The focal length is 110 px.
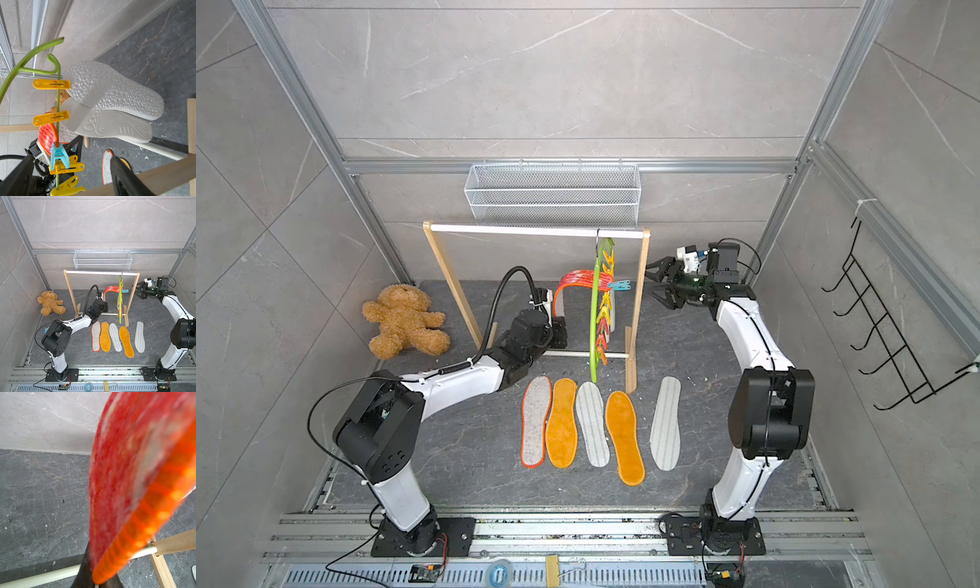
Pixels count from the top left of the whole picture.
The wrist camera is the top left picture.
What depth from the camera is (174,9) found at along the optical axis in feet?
0.977

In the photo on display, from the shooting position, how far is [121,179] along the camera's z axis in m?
0.080

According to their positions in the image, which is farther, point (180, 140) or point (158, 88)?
point (158, 88)

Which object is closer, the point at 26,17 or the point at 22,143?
the point at 26,17

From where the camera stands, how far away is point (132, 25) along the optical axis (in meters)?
0.372

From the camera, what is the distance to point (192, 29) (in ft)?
0.896

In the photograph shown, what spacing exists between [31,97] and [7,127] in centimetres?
42.2

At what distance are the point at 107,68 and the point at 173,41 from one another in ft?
0.663

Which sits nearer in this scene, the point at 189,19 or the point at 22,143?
the point at 189,19

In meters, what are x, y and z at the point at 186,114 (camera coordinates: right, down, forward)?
(0.176, 0.032, 0.277)

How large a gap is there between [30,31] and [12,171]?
42.8cm

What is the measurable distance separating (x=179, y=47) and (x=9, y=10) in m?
0.434

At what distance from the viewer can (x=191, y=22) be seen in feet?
0.904

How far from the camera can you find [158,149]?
310 millimetres

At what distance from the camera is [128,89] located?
20.7 centimetres

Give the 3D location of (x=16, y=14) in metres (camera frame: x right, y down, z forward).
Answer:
(-0.236, -0.227, 0.273)

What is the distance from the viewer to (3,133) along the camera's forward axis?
2.021 ft
